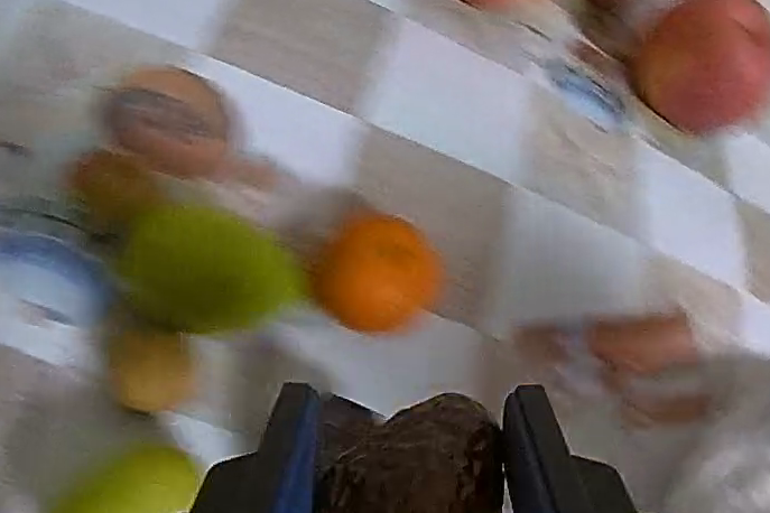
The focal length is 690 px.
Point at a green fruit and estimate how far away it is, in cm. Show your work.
Pixel: (196, 270)
Edge pixels: (210, 207), (210, 333)
Size in the image = 333 − 207 = 126 px
Physical size ≈ 3.6 cm
Distance from the camera = focal length × physical size / size in the image = 690 × 3.6 / 126 = 19.7 cm
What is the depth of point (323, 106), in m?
0.253
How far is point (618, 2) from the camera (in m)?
0.372
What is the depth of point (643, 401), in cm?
26.2
